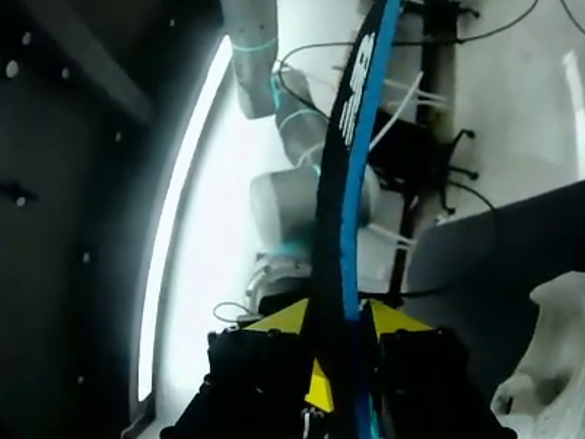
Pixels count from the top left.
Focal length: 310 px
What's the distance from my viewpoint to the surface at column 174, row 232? 3.298 m
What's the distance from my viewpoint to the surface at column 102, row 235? 2.950 m
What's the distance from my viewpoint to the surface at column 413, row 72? 3.198 m
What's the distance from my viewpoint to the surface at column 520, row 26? 1.323 m
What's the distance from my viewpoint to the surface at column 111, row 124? 2.733 m
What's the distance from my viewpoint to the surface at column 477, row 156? 1.891 m
